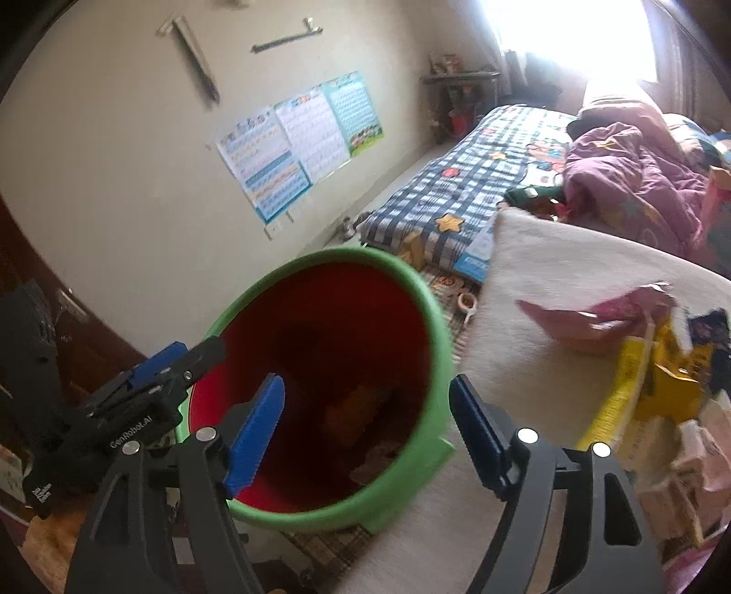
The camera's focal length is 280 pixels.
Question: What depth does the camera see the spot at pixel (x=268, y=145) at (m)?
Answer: About 1.270 meters

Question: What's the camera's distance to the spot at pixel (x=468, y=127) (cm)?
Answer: About 211.1 centimeters

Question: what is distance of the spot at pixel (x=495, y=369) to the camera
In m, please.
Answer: About 0.196 meters

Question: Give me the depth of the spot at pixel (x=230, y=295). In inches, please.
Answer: About 56.6 inches

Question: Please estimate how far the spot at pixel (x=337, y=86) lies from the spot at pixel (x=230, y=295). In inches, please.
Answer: About 58.3 inches

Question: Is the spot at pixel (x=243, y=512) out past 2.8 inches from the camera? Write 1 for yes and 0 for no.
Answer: 1

